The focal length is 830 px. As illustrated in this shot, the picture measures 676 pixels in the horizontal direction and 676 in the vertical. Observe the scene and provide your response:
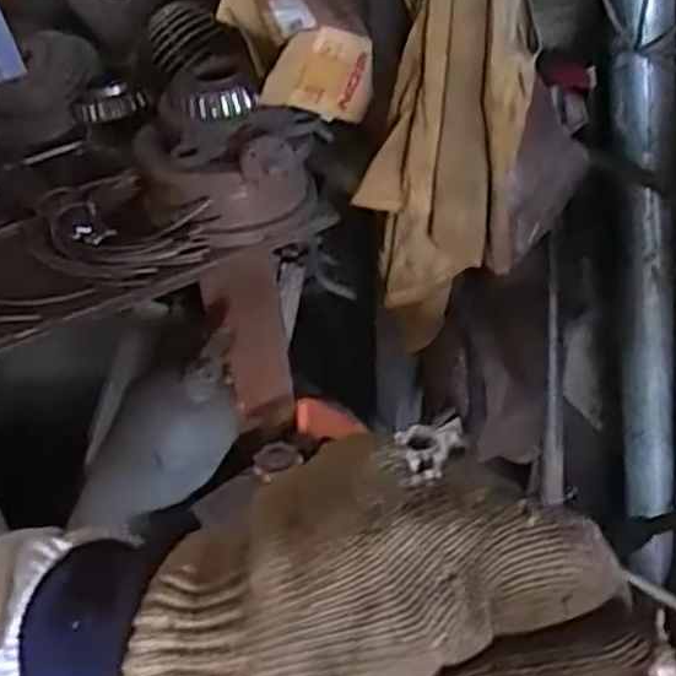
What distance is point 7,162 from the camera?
1.24 metres

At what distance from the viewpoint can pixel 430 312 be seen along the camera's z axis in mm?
952

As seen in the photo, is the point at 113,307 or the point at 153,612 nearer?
the point at 153,612

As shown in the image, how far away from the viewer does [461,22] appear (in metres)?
0.75

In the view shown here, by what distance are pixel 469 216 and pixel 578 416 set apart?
776 mm

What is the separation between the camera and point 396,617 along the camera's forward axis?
0.651 feet

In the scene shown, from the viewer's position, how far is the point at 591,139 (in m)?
1.13

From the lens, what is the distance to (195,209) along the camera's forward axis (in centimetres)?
100.1

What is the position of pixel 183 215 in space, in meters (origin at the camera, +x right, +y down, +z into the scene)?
(-0.186, -0.149, 1.004)

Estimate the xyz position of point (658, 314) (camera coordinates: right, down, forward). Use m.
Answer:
(0.453, -0.033, 1.142)

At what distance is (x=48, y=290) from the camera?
967mm

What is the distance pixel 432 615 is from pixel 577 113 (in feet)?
3.38

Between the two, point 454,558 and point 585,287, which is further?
point 585,287

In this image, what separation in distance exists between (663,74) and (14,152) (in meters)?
0.92

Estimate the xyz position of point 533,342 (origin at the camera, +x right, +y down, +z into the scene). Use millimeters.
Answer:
(261, 6, 1095)

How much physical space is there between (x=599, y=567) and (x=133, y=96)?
3.675 feet

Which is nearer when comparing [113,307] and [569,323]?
[113,307]

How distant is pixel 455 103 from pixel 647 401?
2.039ft

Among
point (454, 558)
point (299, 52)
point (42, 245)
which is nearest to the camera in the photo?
point (454, 558)

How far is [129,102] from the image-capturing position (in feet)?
3.89

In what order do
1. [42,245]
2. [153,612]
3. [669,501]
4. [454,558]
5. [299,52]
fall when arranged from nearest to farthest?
[454,558]
[153,612]
[299,52]
[42,245]
[669,501]

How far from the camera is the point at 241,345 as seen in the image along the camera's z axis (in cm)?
119.5
